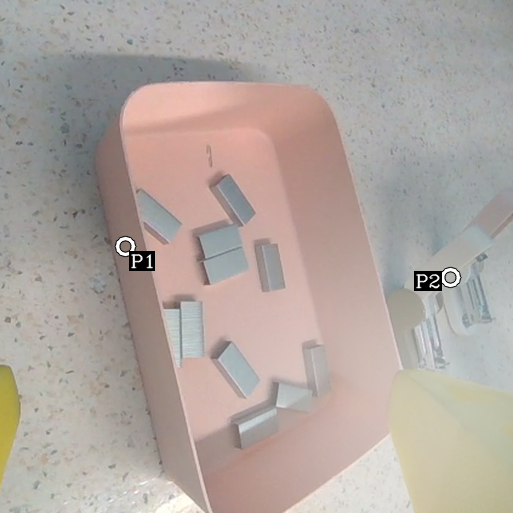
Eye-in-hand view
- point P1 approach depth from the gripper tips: 10cm
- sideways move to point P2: right by 15cm
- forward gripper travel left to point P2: 17cm
